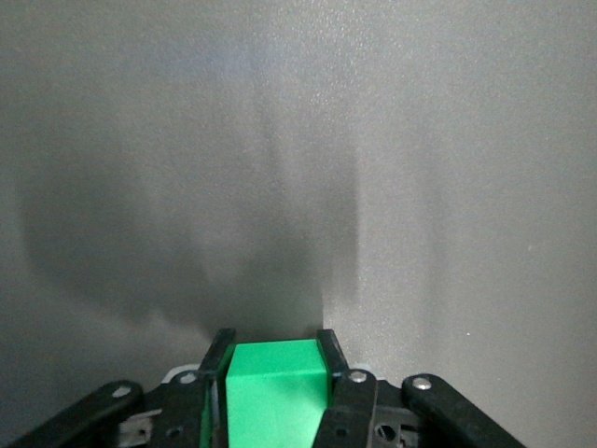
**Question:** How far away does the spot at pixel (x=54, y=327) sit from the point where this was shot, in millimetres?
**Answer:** Roughly 157 mm from the viewpoint.

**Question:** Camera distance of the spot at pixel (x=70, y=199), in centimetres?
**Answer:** Depth: 14.8 cm.

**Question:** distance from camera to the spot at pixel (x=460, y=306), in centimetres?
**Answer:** It's about 17.4 cm away.

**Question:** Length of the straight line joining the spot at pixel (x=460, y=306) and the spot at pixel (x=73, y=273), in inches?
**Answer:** Approximately 7.0 in.

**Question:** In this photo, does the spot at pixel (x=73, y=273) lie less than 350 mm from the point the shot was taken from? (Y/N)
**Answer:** Y.

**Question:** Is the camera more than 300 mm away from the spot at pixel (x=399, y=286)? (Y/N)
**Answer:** N.

